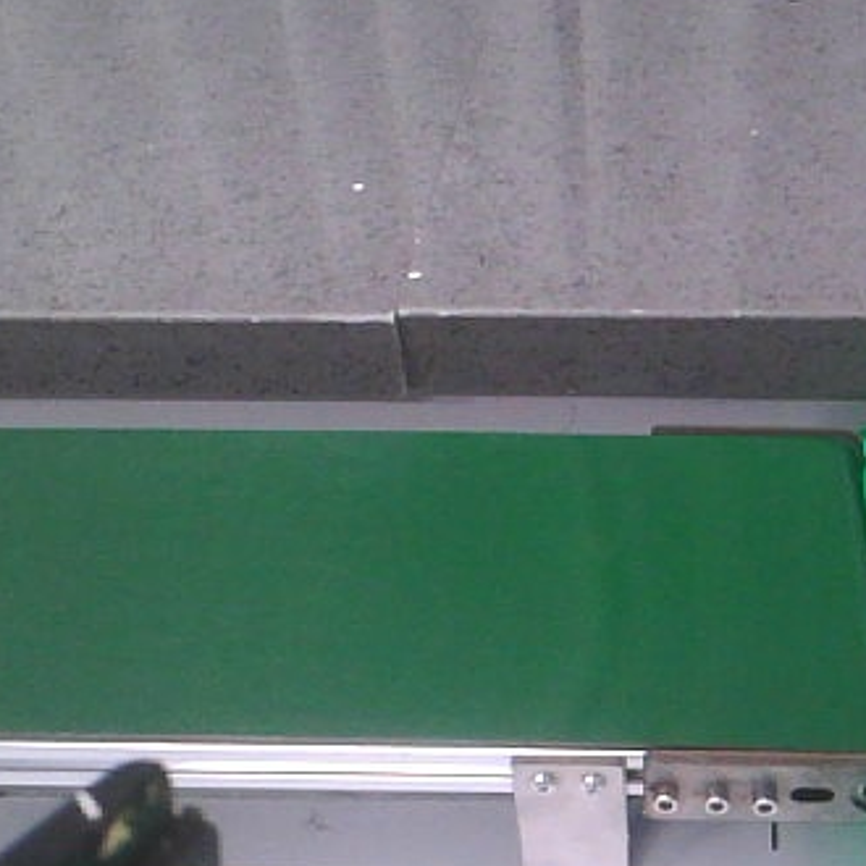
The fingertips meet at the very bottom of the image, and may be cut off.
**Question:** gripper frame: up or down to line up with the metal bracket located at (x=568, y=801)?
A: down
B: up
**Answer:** A

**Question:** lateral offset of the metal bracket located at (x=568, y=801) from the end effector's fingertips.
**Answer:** 0.012 metres left.

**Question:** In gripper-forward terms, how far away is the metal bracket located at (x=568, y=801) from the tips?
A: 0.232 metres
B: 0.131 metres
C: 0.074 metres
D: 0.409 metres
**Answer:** A

